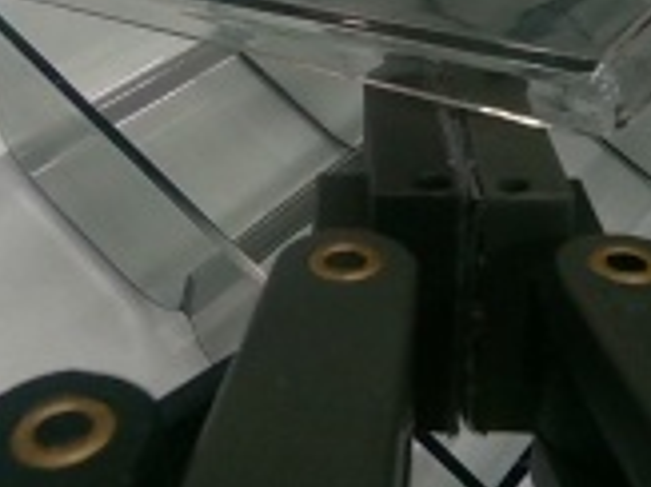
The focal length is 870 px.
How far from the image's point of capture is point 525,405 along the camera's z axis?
87 millimetres

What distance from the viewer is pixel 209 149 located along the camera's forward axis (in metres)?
0.199

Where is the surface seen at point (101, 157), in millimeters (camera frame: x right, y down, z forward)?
(-38, -15, 150)

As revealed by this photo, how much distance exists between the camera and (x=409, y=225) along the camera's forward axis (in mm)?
84

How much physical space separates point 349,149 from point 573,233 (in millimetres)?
125

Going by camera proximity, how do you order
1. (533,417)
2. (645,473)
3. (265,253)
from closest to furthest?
(645,473) < (533,417) < (265,253)

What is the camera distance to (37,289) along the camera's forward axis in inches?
6.96

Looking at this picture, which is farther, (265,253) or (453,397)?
(265,253)

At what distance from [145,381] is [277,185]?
53 mm

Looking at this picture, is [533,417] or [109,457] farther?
[533,417]

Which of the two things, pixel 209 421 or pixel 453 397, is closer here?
pixel 209 421

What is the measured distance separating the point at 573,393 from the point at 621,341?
1.2 centimetres

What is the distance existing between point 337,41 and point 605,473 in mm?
58

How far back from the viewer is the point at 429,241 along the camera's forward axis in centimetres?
8.4

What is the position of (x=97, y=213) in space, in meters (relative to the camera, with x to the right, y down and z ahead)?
(-0.043, -0.006, 0.169)

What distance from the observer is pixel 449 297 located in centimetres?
8.6

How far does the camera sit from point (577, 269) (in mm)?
75

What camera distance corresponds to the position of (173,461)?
68 mm

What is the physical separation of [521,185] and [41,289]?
0.392 feet

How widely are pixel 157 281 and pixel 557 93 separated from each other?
0.097 metres

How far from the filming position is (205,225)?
0.138 meters

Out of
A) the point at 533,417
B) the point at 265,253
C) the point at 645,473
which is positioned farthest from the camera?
the point at 265,253

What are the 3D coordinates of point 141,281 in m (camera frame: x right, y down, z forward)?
(-0.036, 0.007, 0.174)
